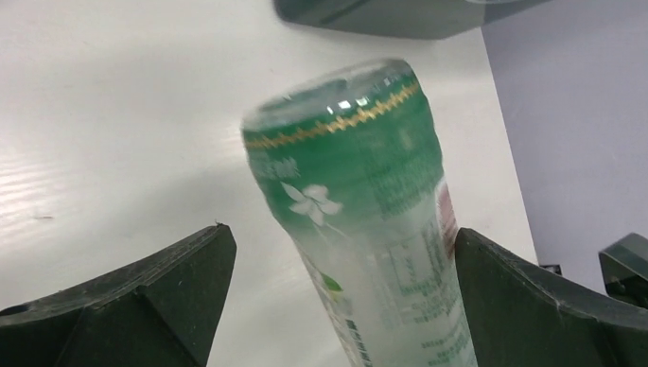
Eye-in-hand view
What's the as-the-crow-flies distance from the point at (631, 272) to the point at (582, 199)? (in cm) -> 49.4 cm
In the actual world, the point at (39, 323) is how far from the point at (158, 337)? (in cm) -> 3.7 cm
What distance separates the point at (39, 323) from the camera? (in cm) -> 6.4 cm
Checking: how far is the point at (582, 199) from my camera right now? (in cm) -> 62.5 cm
